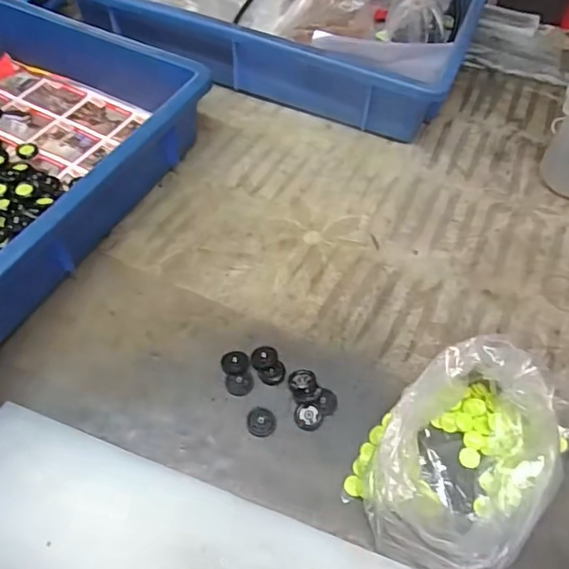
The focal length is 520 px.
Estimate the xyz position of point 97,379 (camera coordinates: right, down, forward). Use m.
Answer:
(-0.133, 0.067, 0.367)

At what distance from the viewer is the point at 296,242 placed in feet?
1.495

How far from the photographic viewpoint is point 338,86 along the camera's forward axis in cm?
49.7

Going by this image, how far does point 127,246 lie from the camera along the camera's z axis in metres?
0.439

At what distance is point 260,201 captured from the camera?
1.585 ft

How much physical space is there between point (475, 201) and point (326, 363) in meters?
0.232

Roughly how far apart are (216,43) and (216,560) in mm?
460

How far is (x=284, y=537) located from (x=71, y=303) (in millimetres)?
235

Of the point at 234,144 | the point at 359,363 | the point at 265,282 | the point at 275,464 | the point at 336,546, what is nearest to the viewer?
the point at 336,546

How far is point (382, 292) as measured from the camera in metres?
0.430

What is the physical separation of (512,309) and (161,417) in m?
0.291

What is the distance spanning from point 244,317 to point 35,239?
0.159m

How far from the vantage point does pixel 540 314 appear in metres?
0.423

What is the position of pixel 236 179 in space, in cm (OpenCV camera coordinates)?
(-4.6, -10.1, 49.6)

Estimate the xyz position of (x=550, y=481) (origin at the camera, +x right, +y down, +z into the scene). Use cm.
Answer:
(16.8, 12.5, 32.7)

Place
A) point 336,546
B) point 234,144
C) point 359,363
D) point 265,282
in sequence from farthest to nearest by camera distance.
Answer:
point 234,144 → point 265,282 → point 359,363 → point 336,546

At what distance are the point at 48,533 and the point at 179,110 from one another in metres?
0.329

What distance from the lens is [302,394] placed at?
0.368 metres

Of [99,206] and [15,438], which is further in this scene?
[99,206]

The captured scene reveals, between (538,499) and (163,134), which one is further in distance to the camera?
(163,134)

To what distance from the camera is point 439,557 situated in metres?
0.300

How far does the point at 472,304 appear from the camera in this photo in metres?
0.428
